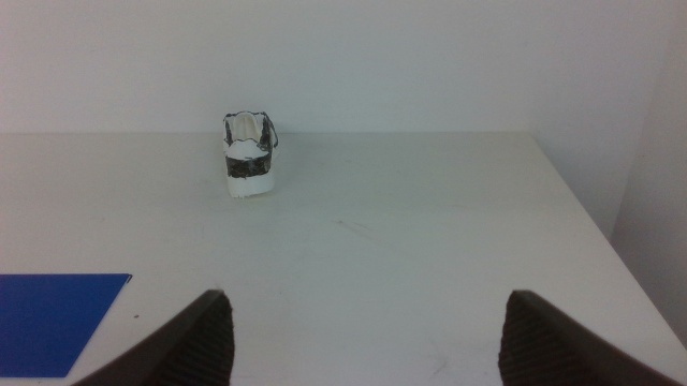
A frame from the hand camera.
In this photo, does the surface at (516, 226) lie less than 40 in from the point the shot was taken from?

yes

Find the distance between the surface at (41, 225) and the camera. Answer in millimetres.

Its depth is about 441 mm.

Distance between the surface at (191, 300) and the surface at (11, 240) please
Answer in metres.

Close to 0.19 m.

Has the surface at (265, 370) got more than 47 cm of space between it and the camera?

no

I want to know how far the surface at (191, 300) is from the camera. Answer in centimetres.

It's about 35 cm away.

